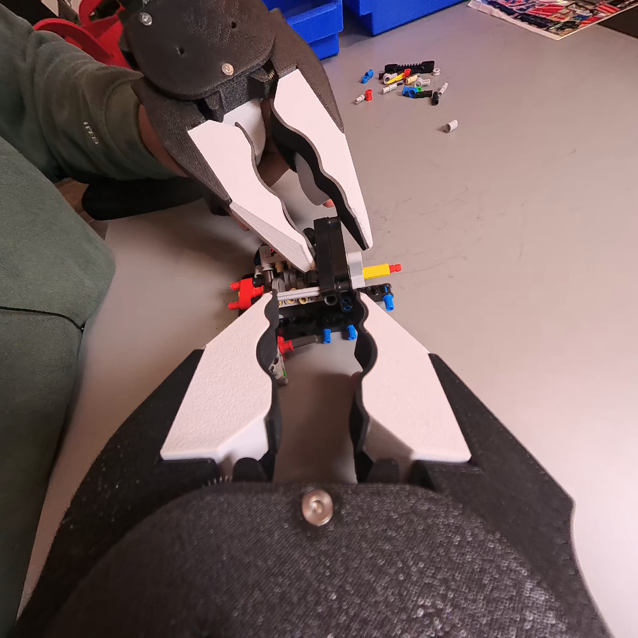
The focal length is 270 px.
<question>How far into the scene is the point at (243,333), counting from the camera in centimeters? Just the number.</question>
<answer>10.1</answer>
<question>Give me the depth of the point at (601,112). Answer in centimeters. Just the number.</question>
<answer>21.6</answer>
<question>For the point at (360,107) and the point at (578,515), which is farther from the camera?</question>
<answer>point at (360,107)</answer>
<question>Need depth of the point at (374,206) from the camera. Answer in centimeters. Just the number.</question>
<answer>22.4</answer>
